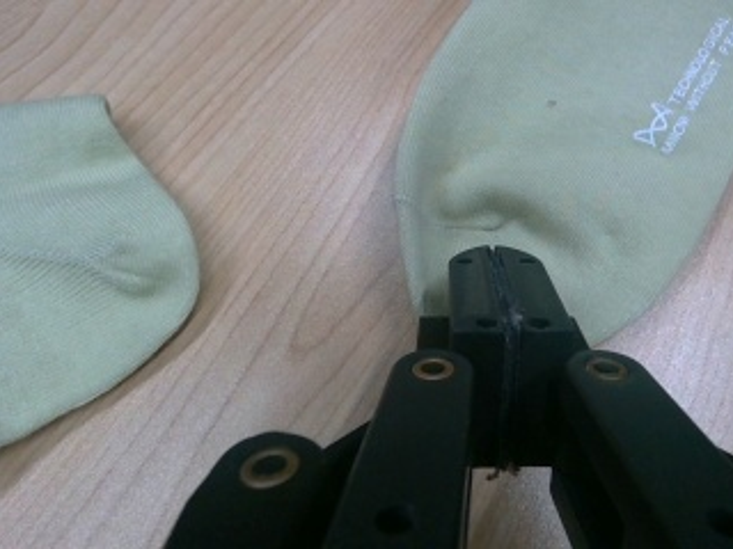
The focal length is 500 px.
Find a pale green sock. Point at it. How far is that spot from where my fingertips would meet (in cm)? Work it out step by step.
Where the fingertips would meet: pixel (489, 303), depth ≈ 11.2 cm
Pale green sock: pixel (587, 104), depth ≈ 11.9 cm
Ahead = object depth - fingertip depth = 11.9 - 11.2 = 0.7 cm
Right of the fingertips ≈ 2.4 cm
Down from the fingertips ≈ -4.7 cm
Total distance = √(ahead² + right² + down²) = √(0.7² + 2.4² + (-4.7)²) = 5.3 cm
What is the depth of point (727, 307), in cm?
11.5
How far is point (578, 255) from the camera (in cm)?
10.2
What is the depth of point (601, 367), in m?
0.072
